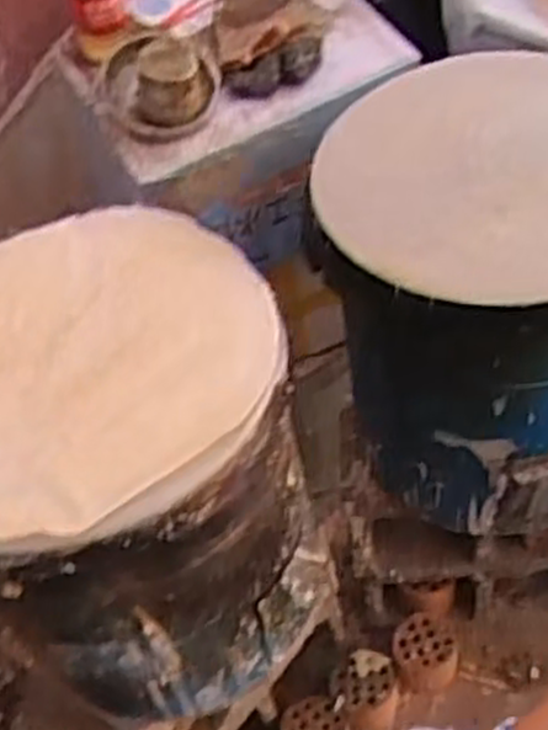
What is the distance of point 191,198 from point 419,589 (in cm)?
64.1

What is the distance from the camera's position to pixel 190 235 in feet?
3.034

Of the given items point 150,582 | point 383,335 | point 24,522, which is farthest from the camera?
point 383,335

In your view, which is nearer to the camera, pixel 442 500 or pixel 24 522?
pixel 24 522

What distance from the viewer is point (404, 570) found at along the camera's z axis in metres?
1.338

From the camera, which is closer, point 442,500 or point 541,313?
point 541,313

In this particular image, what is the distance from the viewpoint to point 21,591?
32.86 inches

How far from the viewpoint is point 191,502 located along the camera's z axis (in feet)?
2.506

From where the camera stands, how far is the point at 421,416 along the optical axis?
102.6 centimetres

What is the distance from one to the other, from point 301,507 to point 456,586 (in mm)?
525

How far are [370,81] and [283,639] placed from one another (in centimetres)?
65.1

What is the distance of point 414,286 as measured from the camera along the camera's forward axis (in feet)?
2.889

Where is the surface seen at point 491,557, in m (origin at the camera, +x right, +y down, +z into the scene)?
(0.302, 0.265, 1.291)

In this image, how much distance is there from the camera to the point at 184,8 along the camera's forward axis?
51.03 inches

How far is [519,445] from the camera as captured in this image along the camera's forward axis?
1.004m

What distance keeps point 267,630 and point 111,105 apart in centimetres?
62.3

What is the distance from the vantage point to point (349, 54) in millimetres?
1193

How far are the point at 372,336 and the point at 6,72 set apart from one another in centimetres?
79.0

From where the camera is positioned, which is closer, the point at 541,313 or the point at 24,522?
the point at 24,522

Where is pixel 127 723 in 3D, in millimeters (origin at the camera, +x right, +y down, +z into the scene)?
(-166, 403, 1051)

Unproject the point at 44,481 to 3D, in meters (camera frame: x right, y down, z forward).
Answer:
(-0.183, 0.096, 0.784)

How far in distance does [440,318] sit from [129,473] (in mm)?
317

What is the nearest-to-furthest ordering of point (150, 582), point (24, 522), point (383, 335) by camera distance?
point (24, 522), point (150, 582), point (383, 335)
